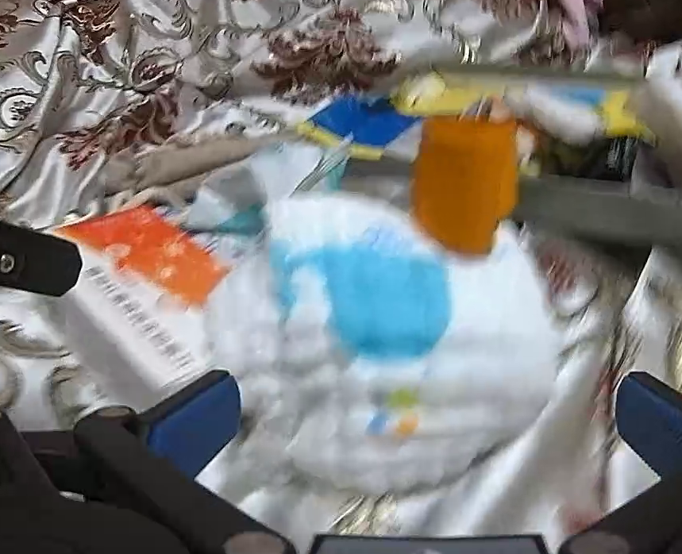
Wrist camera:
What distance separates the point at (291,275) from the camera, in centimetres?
It's about 20.4 centimetres away.
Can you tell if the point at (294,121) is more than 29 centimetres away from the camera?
Yes.
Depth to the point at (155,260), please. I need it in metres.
Somewhere near 0.274 metres.
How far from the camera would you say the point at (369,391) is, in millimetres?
198 millimetres.
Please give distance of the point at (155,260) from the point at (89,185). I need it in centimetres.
roughly 16.8 centimetres
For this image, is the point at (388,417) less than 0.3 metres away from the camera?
Yes.
